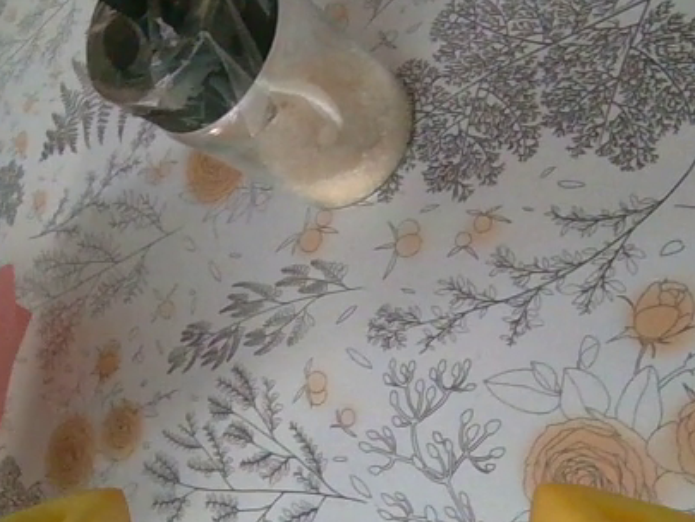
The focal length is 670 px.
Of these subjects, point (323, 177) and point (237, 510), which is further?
point (237, 510)

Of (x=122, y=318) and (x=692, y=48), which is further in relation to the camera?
(x=122, y=318)

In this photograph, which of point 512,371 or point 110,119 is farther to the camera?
point 110,119

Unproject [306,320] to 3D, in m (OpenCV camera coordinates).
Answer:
(-0.017, 0.025, 0.280)

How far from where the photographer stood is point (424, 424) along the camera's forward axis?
24.0 centimetres

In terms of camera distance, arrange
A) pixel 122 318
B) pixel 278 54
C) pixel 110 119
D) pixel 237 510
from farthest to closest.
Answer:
1. pixel 110 119
2. pixel 122 318
3. pixel 237 510
4. pixel 278 54

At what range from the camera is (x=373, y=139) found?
0.25 meters

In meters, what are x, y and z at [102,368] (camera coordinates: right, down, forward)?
(-0.129, 0.056, 0.346)

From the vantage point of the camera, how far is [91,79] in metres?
0.21

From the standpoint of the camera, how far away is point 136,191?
36.3 cm

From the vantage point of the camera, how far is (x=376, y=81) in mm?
252

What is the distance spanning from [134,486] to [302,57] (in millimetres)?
217

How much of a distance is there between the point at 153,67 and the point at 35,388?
0.26 meters

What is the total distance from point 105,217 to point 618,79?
0.892ft

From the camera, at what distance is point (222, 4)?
18.5 cm

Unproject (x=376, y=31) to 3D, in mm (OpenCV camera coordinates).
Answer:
(13, -100, 292)

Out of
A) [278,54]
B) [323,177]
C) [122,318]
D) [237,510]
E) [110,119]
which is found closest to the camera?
[278,54]

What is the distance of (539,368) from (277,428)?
11.1 centimetres

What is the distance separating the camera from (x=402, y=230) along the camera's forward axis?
26.4 centimetres

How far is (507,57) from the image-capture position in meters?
0.25

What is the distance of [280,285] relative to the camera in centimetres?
29.1

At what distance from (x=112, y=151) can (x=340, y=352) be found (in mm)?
203

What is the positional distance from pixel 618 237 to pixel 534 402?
0.196 feet
